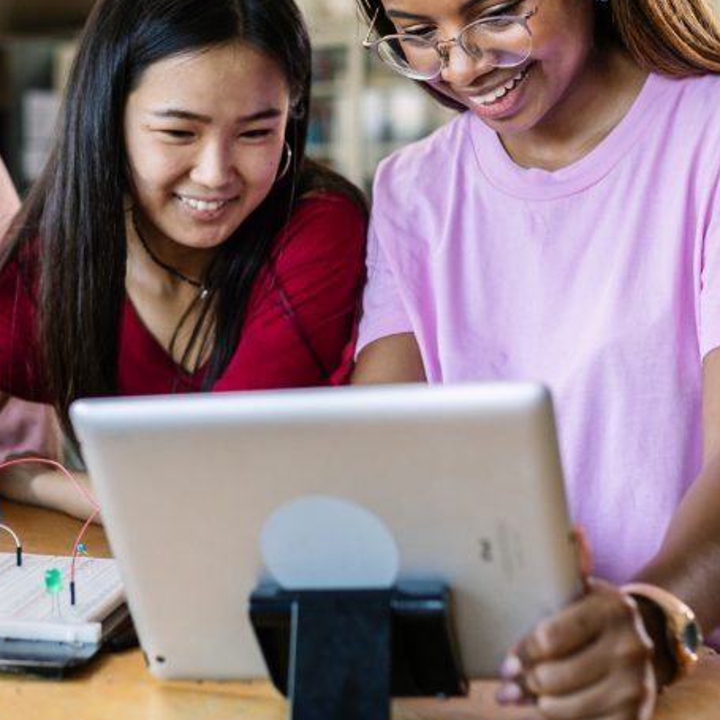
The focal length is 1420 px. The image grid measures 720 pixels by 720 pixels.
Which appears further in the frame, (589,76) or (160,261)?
(160,261)

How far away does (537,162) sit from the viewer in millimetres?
1442

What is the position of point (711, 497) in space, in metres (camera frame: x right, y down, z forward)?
(0.28, 0.11, 1.14)

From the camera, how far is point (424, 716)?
1.02 meters

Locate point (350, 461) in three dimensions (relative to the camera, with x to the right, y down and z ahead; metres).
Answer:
(-0.01, 0.06, 0.91)

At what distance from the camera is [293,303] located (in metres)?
1.66

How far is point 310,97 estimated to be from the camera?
177 centimetres

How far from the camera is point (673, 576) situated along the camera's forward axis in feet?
3.48

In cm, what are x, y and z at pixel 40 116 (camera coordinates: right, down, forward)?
(-172, -131, 757)

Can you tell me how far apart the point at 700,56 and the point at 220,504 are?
2.24 ft

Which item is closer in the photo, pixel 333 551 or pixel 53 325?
pixel 333 551

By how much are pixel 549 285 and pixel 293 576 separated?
528mm

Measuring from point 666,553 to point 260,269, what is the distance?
2.52 feet

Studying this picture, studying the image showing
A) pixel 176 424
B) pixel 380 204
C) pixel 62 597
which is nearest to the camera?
pixel 176 424

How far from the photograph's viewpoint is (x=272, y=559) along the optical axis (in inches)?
38.1

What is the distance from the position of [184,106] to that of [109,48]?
13cm

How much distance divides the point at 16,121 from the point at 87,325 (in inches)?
247

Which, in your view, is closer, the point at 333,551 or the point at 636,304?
the point at 333,551

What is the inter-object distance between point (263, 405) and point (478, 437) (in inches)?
5.4

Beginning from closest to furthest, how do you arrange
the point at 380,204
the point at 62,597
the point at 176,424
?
the point at 176,424, the point at 62,597, the point at 380,204

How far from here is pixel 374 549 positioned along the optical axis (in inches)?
37.4

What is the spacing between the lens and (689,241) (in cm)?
131

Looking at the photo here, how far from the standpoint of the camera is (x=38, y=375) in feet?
5.73
